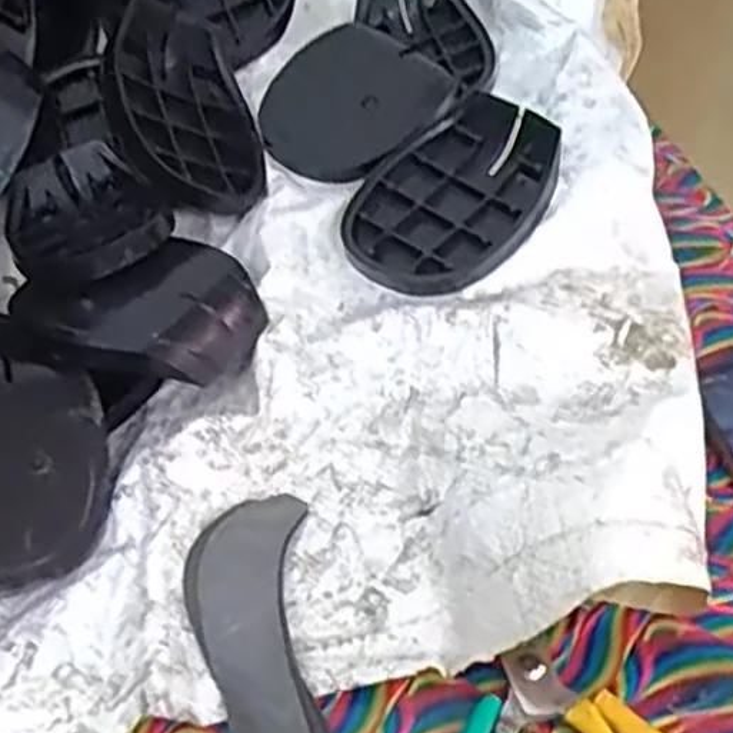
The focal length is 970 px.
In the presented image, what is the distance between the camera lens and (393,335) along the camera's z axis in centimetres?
50.1

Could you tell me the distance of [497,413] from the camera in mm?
469

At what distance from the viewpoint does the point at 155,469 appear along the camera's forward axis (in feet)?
1.473

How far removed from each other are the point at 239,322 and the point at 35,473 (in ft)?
0.431

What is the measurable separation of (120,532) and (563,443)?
20.4 cm

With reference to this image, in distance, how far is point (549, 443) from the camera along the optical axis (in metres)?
0.440

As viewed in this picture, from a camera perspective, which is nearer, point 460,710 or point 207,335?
point 460,710

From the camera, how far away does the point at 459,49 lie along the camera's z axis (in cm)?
66.0

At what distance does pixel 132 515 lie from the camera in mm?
441

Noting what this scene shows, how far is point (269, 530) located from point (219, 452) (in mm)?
59

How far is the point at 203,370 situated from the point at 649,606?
0.238 metres

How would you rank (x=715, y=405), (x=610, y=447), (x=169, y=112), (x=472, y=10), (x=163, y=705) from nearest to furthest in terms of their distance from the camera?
(x=163, y=705) → (x=610, y=447) → (x=715, y=405) → (x=169, y=112) → (x=472, y=10)

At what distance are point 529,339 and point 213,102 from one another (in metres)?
0.249

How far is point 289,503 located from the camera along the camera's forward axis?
1.470 feet

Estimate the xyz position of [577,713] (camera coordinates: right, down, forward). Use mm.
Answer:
(81, 134, 376)

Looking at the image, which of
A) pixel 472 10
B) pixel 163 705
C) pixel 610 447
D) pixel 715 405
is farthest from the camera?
pixel 472 10

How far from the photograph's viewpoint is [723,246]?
57.8 cm

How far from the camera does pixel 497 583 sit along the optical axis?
392 millimetres

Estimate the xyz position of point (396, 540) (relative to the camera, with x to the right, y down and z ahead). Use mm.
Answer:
(14, 79, 441)

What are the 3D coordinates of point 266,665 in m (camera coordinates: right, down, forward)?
(-0.040, 0.119, 0.385)

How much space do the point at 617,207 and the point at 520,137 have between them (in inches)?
2.65

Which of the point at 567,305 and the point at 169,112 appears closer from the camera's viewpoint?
the point at 567,305

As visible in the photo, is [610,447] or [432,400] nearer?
[610,447]
